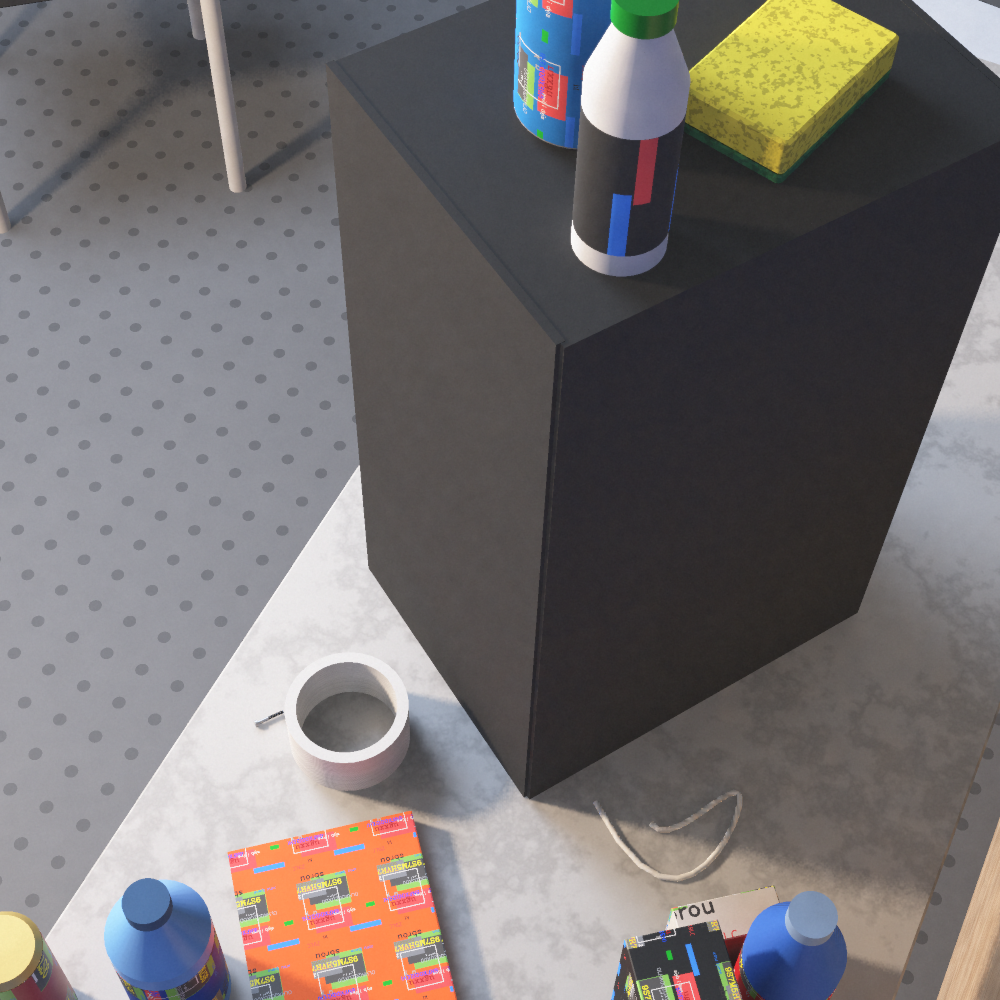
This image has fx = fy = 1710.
Q1. Where along the depth axis is the sponge at (786, 82), counting from the camera? (Unit: millimetres)
A1. I'd estimate 917 mm.

Q2. how far away is point (351, 850) from the camera in this shot
(Unit: millimetres)
A2. 1246 mm from the camera.

Q3. Is the bottle at (793, 951) less than 1800 mm away from where the picture was taken? (yes/no)
A3. yes

Q4. What's the straight distance from the sponge at (786, 82) over to the bottle at (793, 951)? (Unit: millimetres)
A4. Best guess: 519 mm.

Q5. Along the viewing direction, how far away is point (679, 710)? (Unit: millimetres)
A5. 1327 mm, roughly.

Q6. How far back from the lens is point (905, 394)? (Unit: millimetres)
A6. The depth is 1120 mm.

Q7. In terms of distance to the camera, which is greater: point (12, 994) or point (72, 7)?
A7. Point (72, 7) is the more distant one.

Q8. Which one is more distant from the lens: point (437, 66) or point (71, 21)?
A8. Point (71, 21) is more distant.

